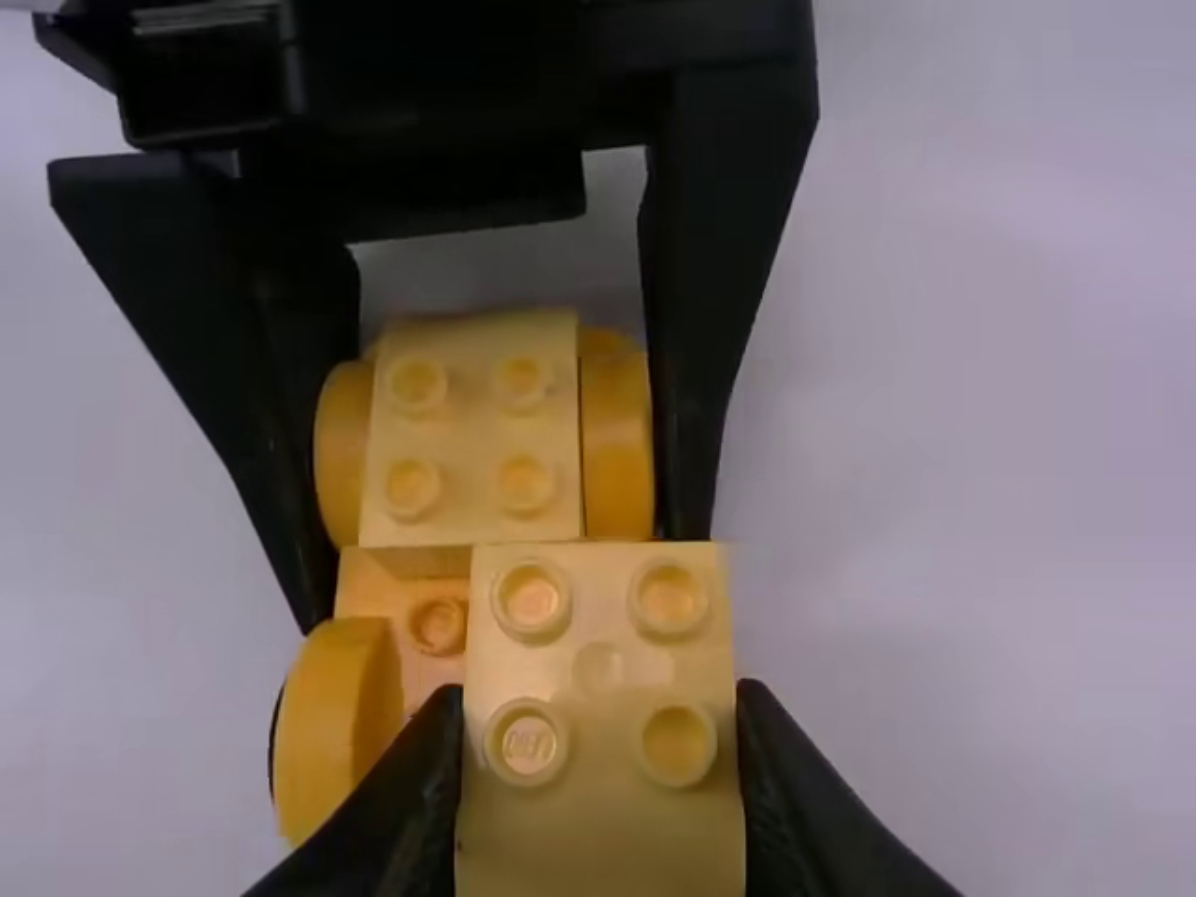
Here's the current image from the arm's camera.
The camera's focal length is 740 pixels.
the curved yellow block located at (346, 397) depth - 4.5 inches.
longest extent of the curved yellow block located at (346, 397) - 1.1 inches.
